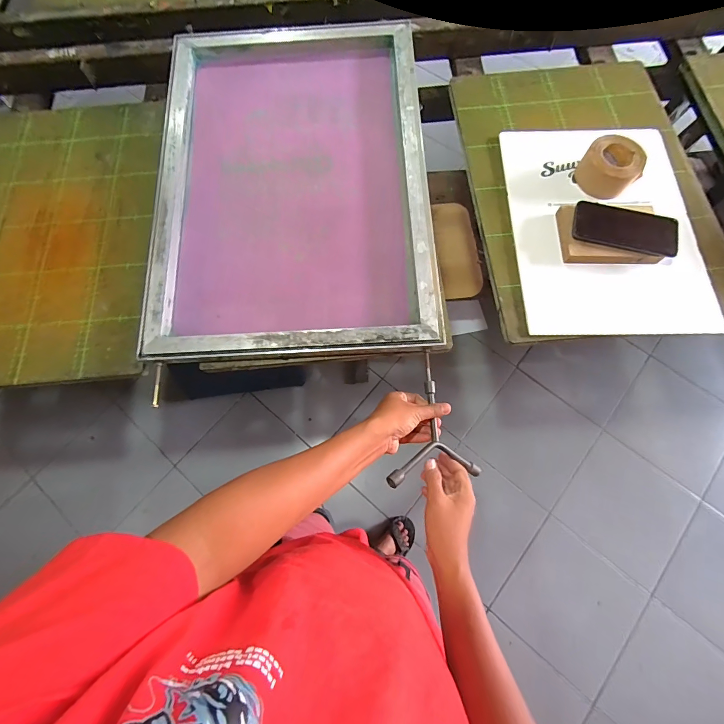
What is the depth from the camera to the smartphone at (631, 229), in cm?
57.5
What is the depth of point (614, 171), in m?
0.583
